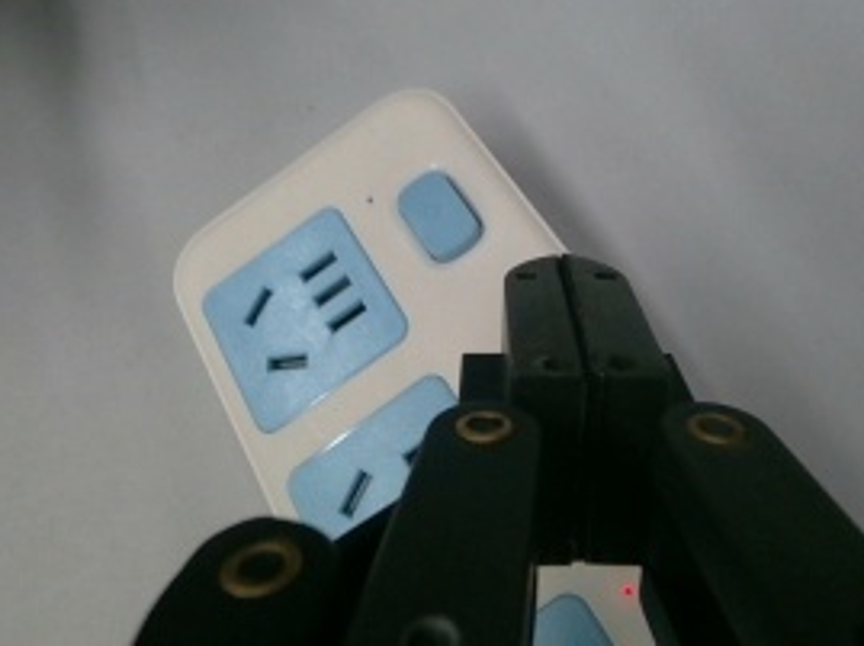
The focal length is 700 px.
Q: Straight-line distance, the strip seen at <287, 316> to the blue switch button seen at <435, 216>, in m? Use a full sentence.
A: Going straight from the strip seen at <287, 316> to the blue switch button seen at <435, 216> covers 0.03 meters.
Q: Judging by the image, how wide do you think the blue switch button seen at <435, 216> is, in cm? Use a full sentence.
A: Width-wise, the blue switch button seen at <435, 216> comes in at 1 centimeter.
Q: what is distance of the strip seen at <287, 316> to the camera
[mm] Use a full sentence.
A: The distance between the lens and the strip seen at <287, 316> is 136 millimeters.
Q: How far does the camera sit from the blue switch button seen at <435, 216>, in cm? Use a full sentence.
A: From the viewpoint of this photo, the blue switch button seen at <435, 216> is 13 centimeters away.
